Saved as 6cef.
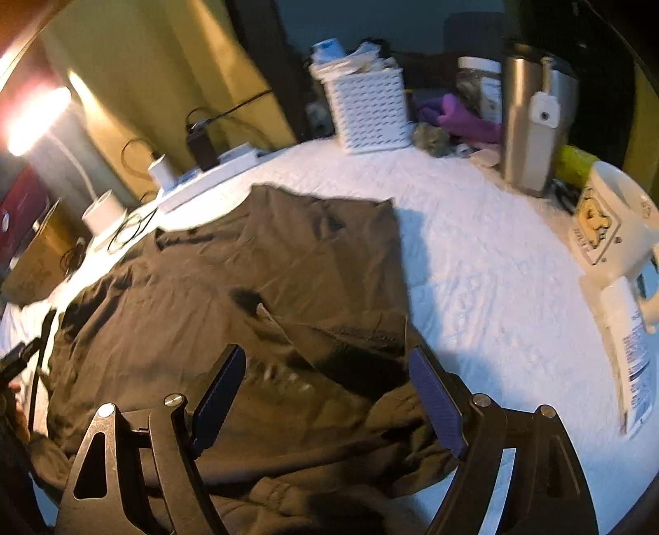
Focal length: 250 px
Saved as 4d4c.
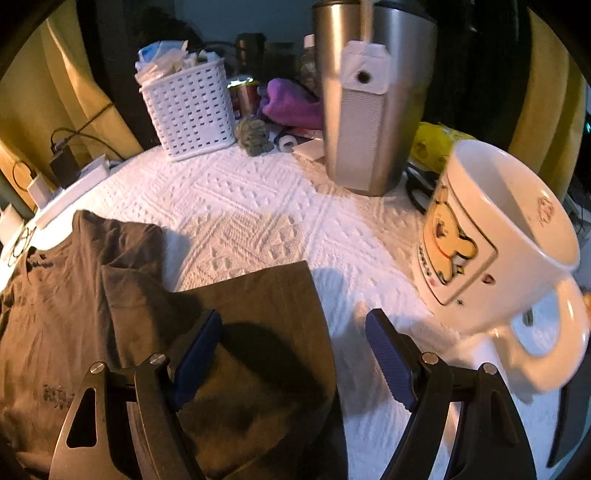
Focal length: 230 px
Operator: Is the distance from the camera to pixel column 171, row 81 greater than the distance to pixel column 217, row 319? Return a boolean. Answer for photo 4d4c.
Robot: true
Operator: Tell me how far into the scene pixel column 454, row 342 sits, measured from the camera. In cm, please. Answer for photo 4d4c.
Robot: Somewhere near 10cm.
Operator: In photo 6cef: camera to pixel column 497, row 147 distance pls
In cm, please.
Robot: Looks like 25cm.
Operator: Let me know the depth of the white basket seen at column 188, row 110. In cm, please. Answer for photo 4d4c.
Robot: Roughly 20cm from the viewpoint.
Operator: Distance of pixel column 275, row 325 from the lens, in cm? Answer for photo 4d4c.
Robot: I'd say 12cm.
